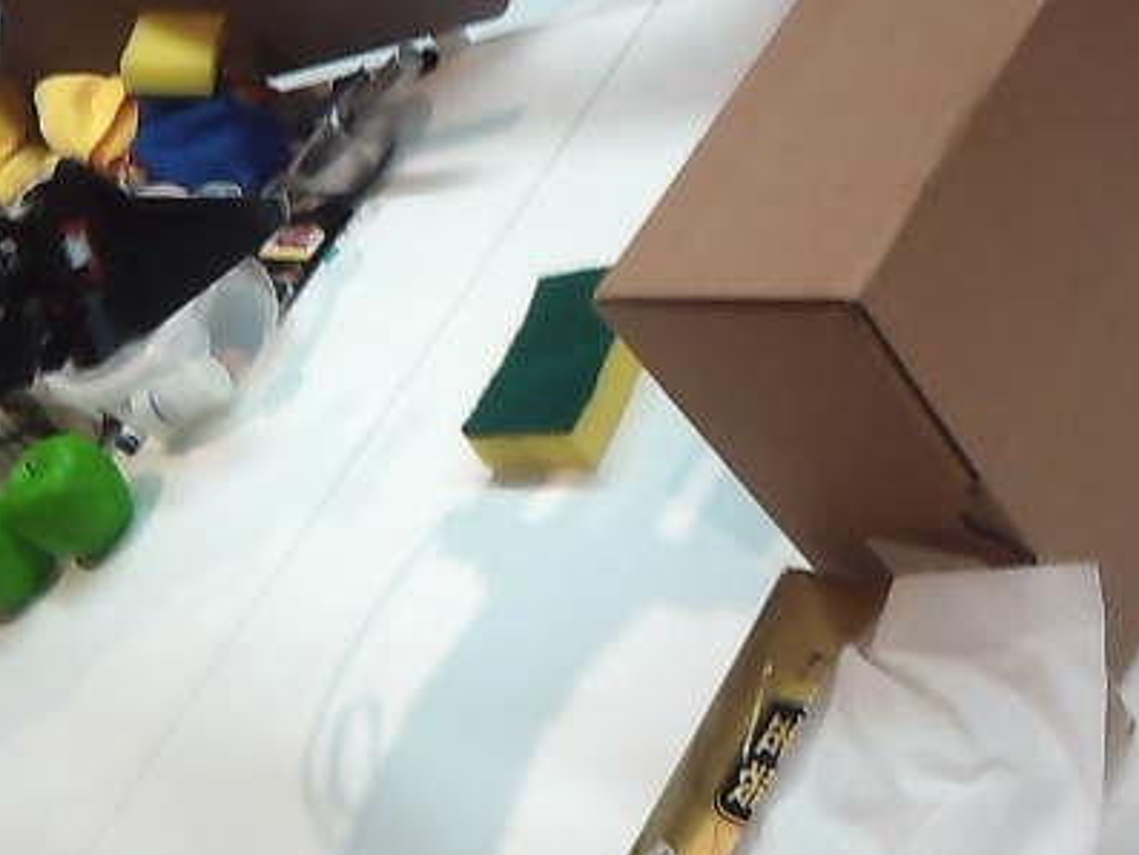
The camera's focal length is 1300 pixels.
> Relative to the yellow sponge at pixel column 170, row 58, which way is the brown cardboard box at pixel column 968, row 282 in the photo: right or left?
right
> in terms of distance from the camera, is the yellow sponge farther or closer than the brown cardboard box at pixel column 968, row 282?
farther
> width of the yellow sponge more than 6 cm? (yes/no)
Yes
